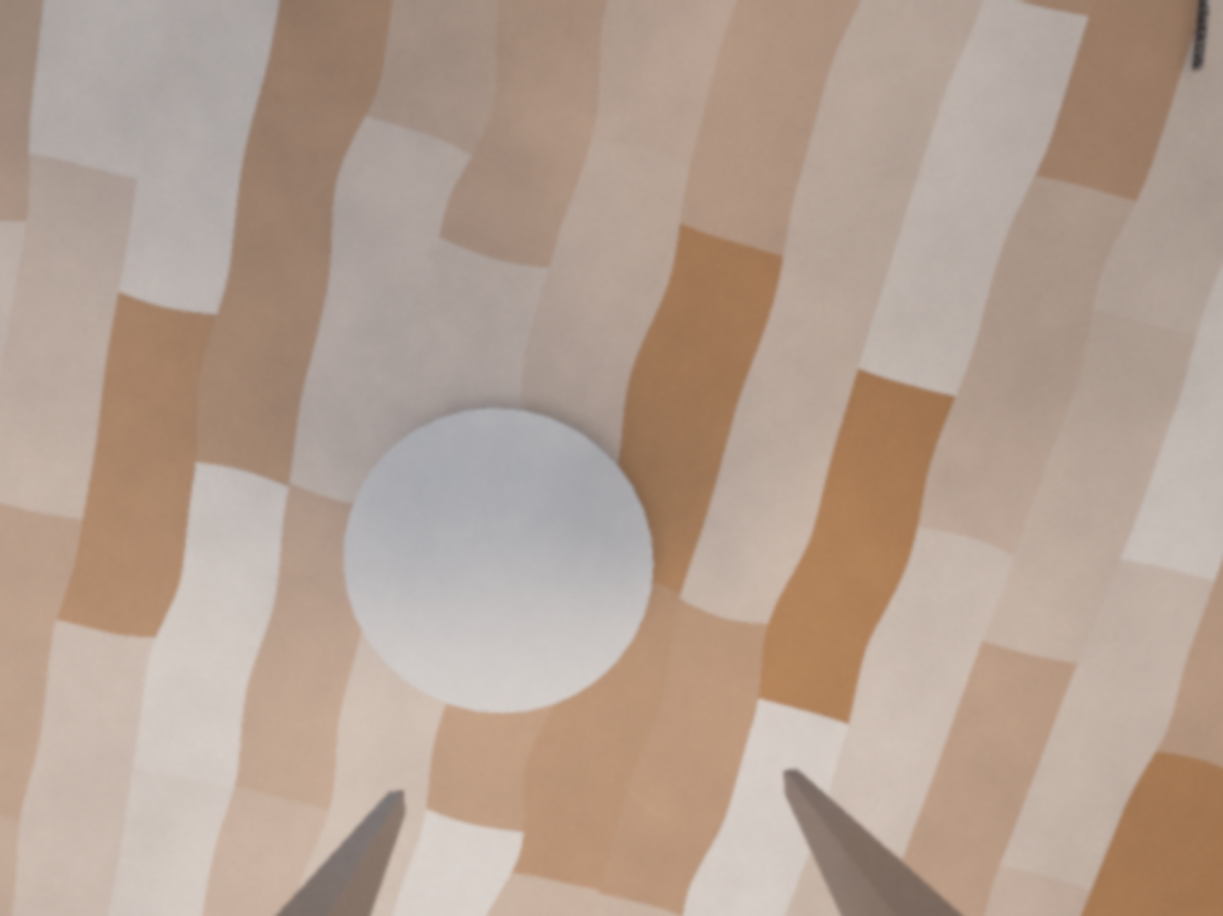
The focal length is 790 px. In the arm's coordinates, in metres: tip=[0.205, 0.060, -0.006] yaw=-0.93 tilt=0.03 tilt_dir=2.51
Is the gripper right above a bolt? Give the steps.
Bolt: pixel (1201, 36)
Where the gripper would land: (594, 665)
Error right in the image ≈ 0.186 m
Error up in the image ≈ 0.183 m
Image right, in the arm's axes = (cos(yaw), sin(yaw)) = (cos(-0.93), sin(-0.93)) = (0.598, -0.802)
Image up, in the arm's axes = (-sin(yaw), cos(yaw)) = (0.802, 0.598)
Move = error right × image right + error up × image up = 0.186 × (0.598, -0.802) + 0.183 × (0.802, 0.598) = (0.258, -0.040) m
Goal = tip + move = (0.205, 0.060) + (0.258, -0.040) = (0.463, 0.020) m
Distance to move = √(0.258² + (-0.040)²) = 0.261 m
Lined up (within 0.02 m)? 0.261 ≥ 0.02, so no
